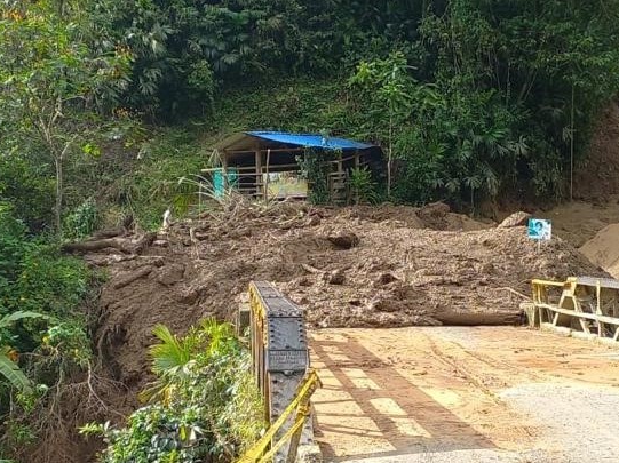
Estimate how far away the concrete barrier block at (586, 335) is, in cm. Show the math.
Endpoints: (571, 333), (598, 338)
True size ≈ 39.6 cm
Size in the image = √((598 − 571)² + (338 − 333)²) = 27 px
Focal length ≈ 810 px
Depth = focal length × true size / size in the image = 810 × 39.6 / 27 = 1188.0 cm
